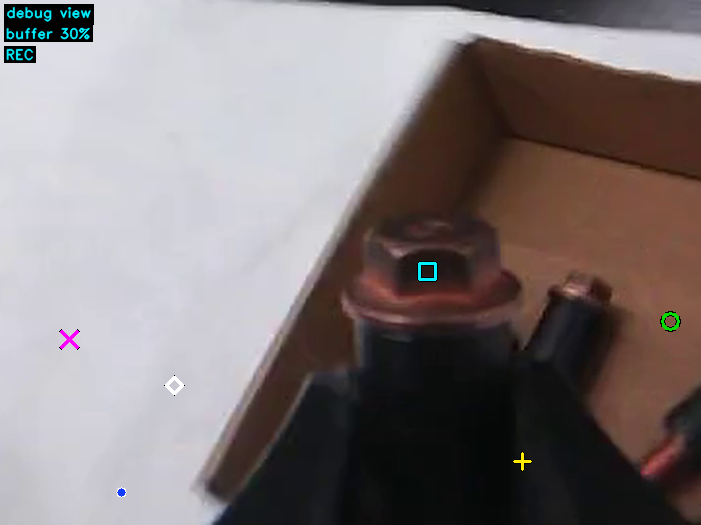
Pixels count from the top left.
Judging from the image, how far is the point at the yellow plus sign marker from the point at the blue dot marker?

26.3 centimeters

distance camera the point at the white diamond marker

36.6 centimeters

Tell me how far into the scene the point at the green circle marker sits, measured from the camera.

31.2 centimeters

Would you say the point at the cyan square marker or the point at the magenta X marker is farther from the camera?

The point at the magenta X marker

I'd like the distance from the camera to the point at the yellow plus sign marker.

10.8 centimeters

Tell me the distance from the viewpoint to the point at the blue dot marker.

34.5 centimeters

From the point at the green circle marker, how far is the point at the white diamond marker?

18.0 centimeters

